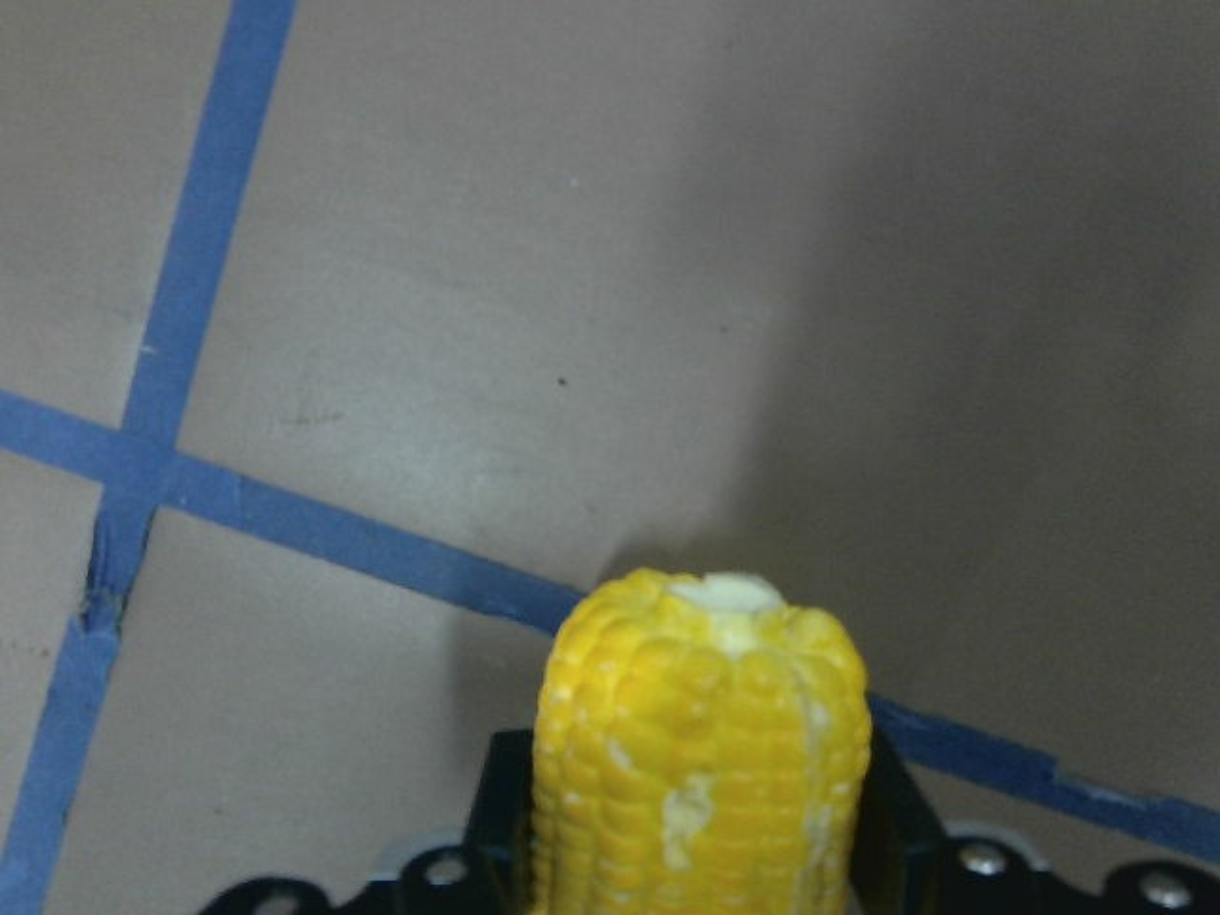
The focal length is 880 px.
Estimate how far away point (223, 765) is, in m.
0.167
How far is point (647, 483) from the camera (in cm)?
15.9
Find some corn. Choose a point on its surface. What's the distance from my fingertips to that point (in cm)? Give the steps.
Where the fingertips would meet: at (683, 777), depth ≈ 16.0 cm
Corn: at (700, 732), depth ≈ 11.9 cm
Ahead = object depth - fingertip depth = 11.9 - 16.0 = -4.1 cm
Right of the fingertips ≈ -0.1 cm
Down from the fingertips ≈ -2.1 cm
Total distance = sqrt(ahead^2 + right^2 + down^2) = sqrt((-4.1)^2 + (-0.1)^2 + (-2.1)^2) = 4.6 cm
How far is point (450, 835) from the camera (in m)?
0.167
